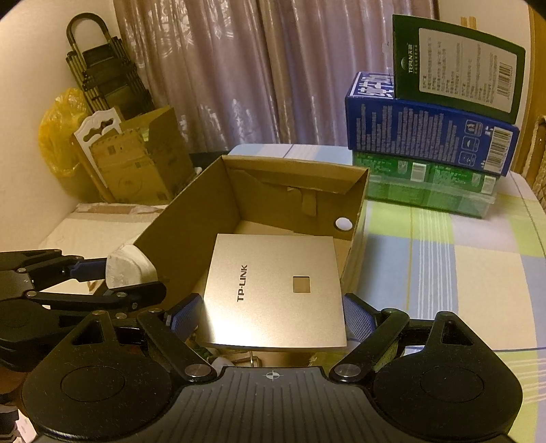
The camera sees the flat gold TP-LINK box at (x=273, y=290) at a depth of 14 cm.
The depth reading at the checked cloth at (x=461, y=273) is 29 cm.
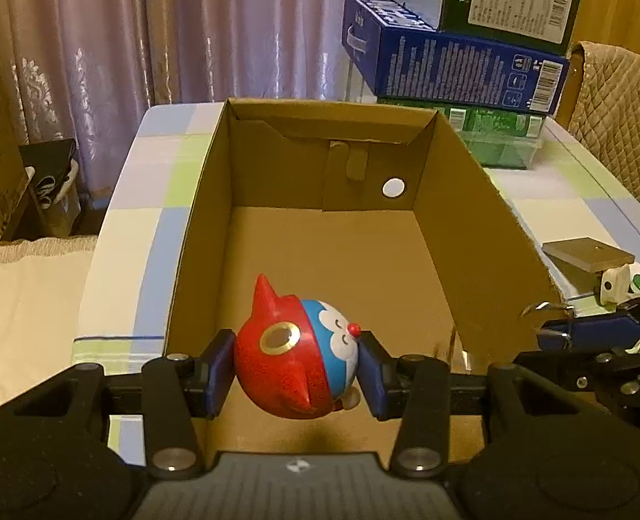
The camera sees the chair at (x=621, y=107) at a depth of 69 cm.
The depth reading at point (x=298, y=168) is 41 cm.
